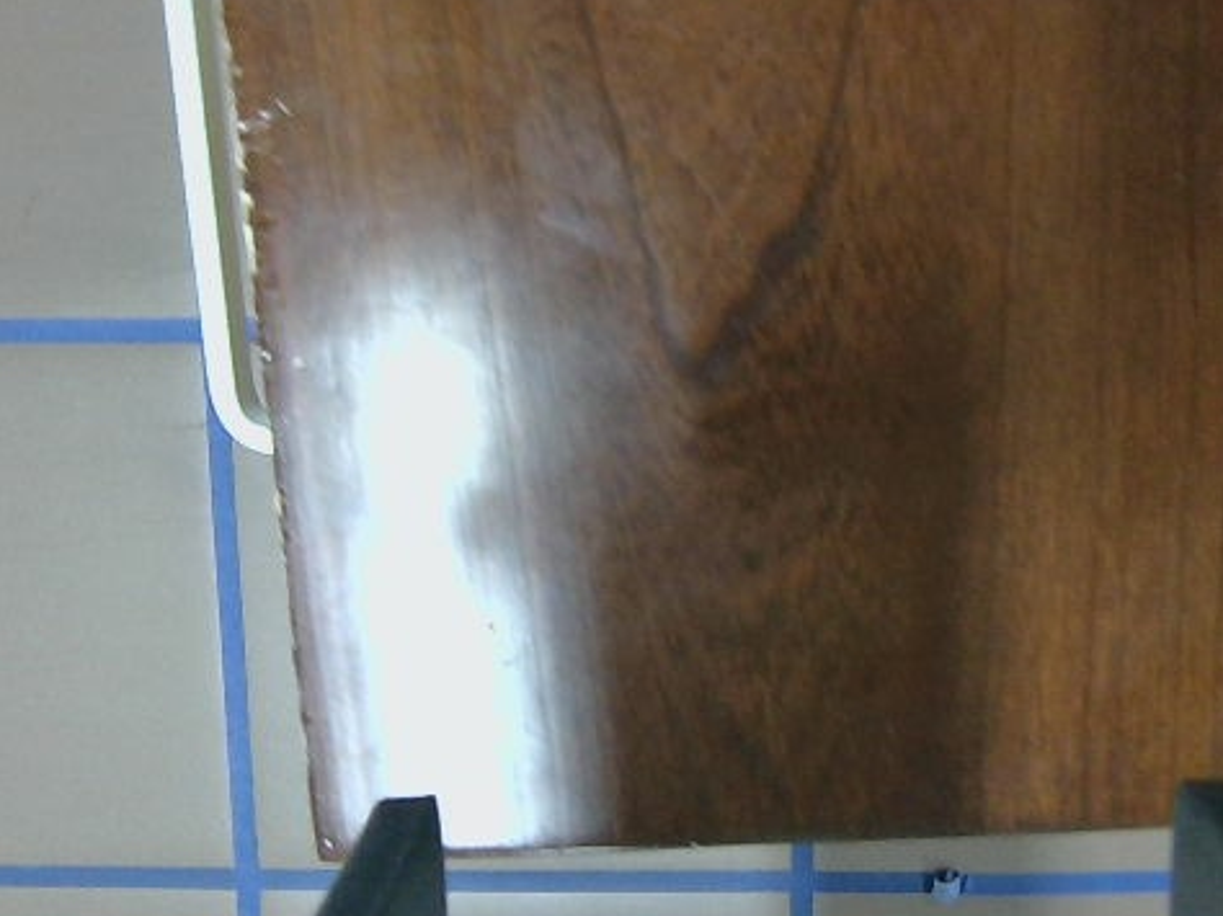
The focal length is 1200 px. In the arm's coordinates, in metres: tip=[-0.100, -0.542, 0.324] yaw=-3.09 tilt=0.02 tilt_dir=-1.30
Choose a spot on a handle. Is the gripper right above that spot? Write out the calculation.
Handle: at (202, 99)
Where the gripper would land: (765, 585)
Gap right in the image ≈ -0.159 m
Gap up in the image ≈ 0.125 m
Image right, in the arm's axes = (cos(yaw), sin(yaw)) = (cos(-3.09), sin(-3.09)) = (-0.999, -0.052)
Image up, in the arm's axes = (-sin(yaw), cos(yaw)) = (0.052, -0.999)
Move = gap right × image right + gap up × image up = -0.159 × (-0.999, -0.052) + 0.125 × (0.052, -0.999) = (0.165, -0.117) m
New position = tip + move = (-0.100, -0.542) + (0.165, -0.117) = (0.065, -0.659) m
Length of the move = √(0.165² + (-0.117)²) = 0.202 m
Lined up (within 0.02 m)? 0.202 ≥ 0.02, so no
